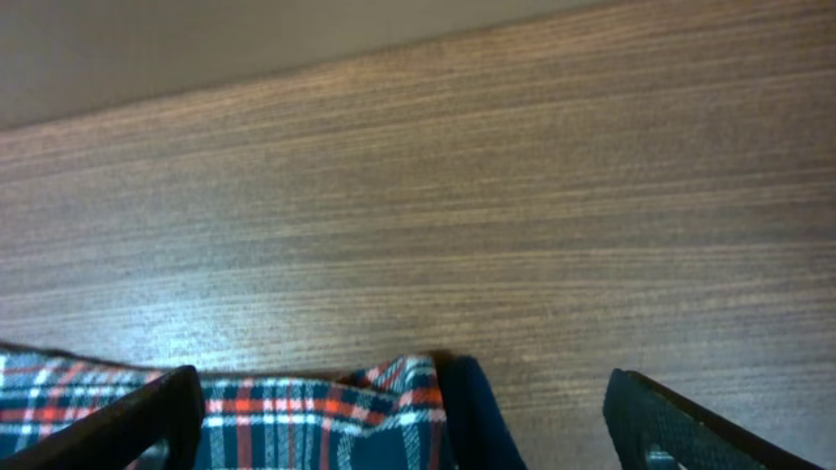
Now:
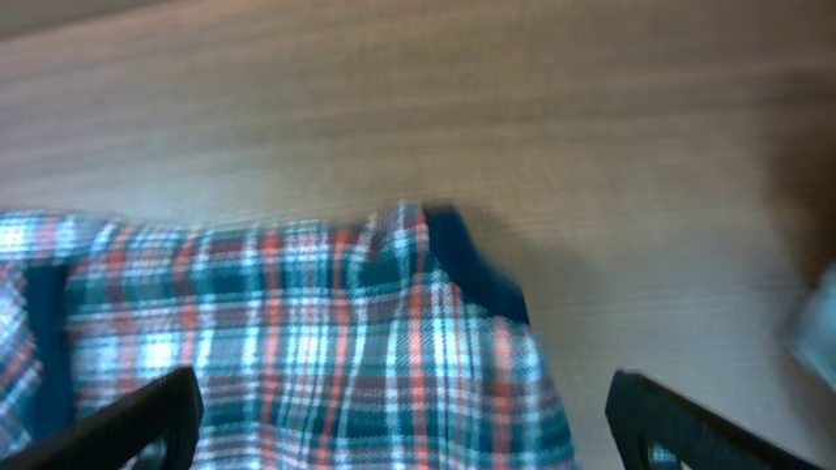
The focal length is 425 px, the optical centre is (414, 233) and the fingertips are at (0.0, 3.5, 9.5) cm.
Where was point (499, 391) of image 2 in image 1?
out of view
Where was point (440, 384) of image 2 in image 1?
out of view
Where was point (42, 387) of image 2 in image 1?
out of view
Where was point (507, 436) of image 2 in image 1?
out of view
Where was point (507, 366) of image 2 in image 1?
out of view
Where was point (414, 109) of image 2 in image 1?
[427, 228]
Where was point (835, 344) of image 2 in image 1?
out of view
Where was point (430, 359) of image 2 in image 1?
out of view
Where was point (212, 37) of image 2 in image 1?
[199, 139]
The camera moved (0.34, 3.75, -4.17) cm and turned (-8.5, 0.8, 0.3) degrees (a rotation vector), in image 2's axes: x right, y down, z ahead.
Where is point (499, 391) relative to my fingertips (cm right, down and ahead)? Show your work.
Same point in image 1: out of view, so can't triangulate
Depth by eye ≈ 20.8 cm
Right of the camera = (x − centre x) × depth / focal length = (499 − 414) × 20.8 / 425 = 4.2 cm
Down from the camera = (y − centre y) × depth / focal length = (391 − 233) × 20.8 / 425 = 7.7 cm
Offset = (right, down, depth) − fingertips = (4.2, 7.7, 20.8) − (0.0, 3.5, 9.5) = (4.2, 4.2, 11.3) cm
Between the fingers? no
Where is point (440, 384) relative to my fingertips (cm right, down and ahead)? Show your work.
Same point in image 1: out of view, so can't triangulate
Depth by eye ≈ 21.4 cm
Right of the camera = (x − centre x) × depth / focal length = (440 − 414) × 21.4 / 425 = 1.3 cm
Down from the camera = (y − centre y) × depth / focal length = (384 − 233) × 21.4 / 425 = 7.6 cm
Offset = (right, down, depth) − fingertips = (1.3, 7.6, 21.4) − (0.0, 3.5, 9.5) = (1.3, 4.1, 11.9) cm
Between the fingers? no
